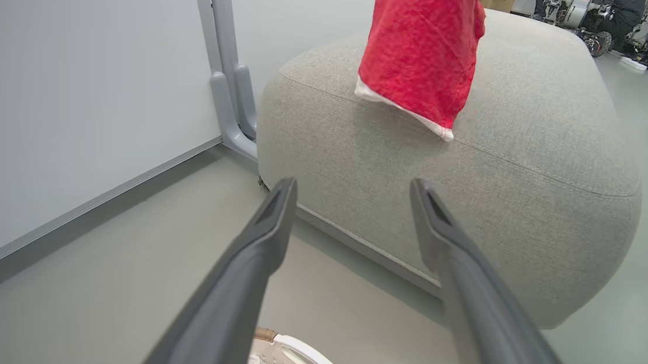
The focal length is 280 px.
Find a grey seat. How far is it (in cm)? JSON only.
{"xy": [525, 146], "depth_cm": 31.7}
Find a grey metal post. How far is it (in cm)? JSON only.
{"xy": [223, 70], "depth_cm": 64.7}
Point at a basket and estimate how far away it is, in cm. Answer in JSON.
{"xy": [299, 363], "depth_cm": 30.2}
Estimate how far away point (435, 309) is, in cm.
50.0
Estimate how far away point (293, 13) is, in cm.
75.1
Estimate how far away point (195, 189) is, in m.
0.66
